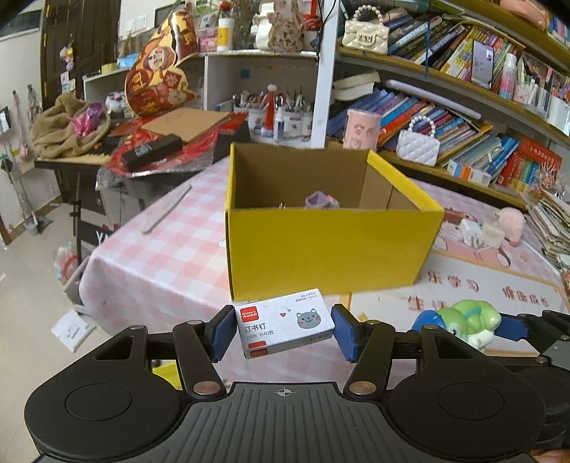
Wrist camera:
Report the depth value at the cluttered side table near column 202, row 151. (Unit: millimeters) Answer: 613
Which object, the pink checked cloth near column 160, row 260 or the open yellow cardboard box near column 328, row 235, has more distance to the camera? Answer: pink checked cloth
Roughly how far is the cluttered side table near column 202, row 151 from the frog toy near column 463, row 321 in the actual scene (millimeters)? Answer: 639
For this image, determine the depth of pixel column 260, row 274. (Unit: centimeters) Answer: 27.2
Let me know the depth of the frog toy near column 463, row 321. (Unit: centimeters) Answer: 15.6
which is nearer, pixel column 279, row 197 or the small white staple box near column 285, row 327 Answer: small white staple box near column 285, row 327
